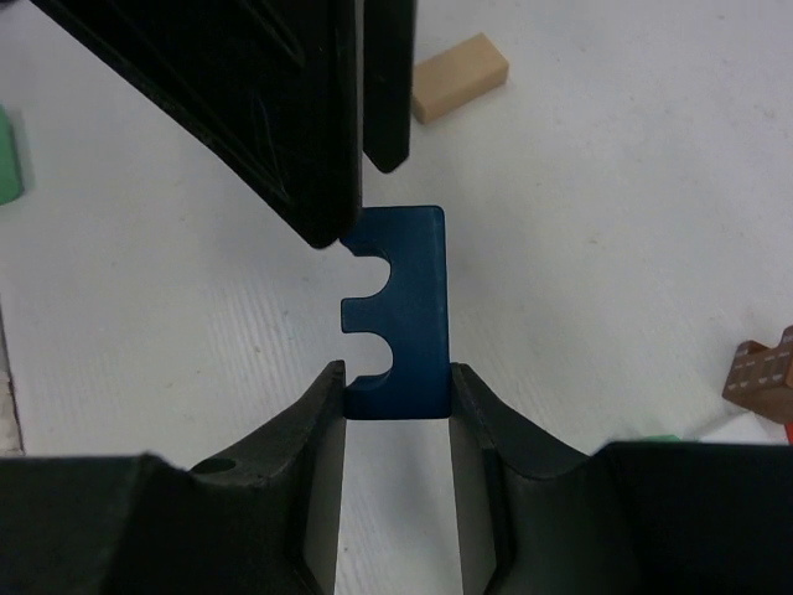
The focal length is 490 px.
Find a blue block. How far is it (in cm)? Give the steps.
Pixel: (409, 312)
Edges: (391, 207), (397, 417)
Size in pixels = sqrt((397 - 391)^2 + (417 - 207)^2) = 210 px
Real size ≈ 6.1 cm
Distance from the camera = focal length * real size / size in pixels = 490 * 6.1 / 210 = 14.2 cm
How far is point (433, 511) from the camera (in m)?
0.221
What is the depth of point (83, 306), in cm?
25.9
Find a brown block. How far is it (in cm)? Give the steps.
Pixel: (468, 68)
Edges: (442, 53), (467, 101)
Size in pixels = sqrt((467 - 442)^2 + (101 - 53)^2) = 54 px
Real size ≈ 3.4 cm
Distance from the camera = focal length * real size / size in pixels = 490 * 3.4 / 54 = 30.9 cm
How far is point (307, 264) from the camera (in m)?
0.262
